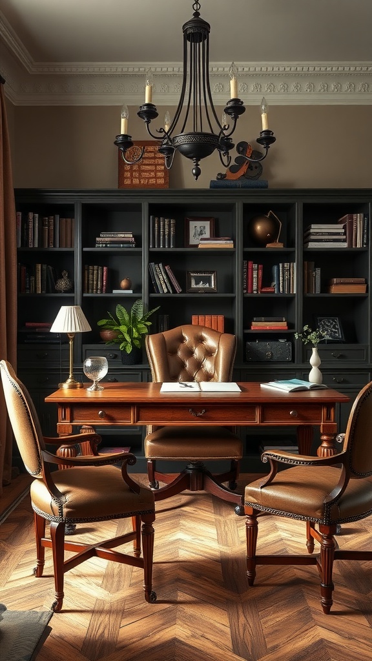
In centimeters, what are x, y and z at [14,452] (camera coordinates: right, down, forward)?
(-133, 94, 425)

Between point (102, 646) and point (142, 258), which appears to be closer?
point (102, 646)

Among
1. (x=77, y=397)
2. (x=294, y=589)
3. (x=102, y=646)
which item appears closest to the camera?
(x=102, y=646)

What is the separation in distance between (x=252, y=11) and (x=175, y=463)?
3238 millimetres

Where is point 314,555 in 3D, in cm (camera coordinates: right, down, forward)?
(62, 107, 262)

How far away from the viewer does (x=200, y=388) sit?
3160 mm

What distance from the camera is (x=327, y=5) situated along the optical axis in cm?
357

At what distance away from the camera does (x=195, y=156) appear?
2529mm

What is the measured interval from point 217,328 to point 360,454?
219 centimetres

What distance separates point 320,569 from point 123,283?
8.78 feet

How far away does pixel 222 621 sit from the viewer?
2.17 metres

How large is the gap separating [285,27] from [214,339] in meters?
2.23

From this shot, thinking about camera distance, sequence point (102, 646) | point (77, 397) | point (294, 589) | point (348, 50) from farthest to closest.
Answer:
point (348, 50) → point (77, 397) → point (294, 589) → point (102, 646)

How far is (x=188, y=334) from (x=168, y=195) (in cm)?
115

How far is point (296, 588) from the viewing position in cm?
244

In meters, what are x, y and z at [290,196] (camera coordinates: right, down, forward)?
(0.80, -1.03, 4.23)

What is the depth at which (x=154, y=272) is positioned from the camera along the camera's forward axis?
14.0ft

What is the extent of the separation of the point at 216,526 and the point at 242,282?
1863mm

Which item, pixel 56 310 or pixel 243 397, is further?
pixel 56 310

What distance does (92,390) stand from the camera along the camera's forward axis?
10.3 ft

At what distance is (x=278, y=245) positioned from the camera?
428 centimetres

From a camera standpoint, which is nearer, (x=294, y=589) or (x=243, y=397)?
(x=294, y=589)

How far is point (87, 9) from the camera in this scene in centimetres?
361
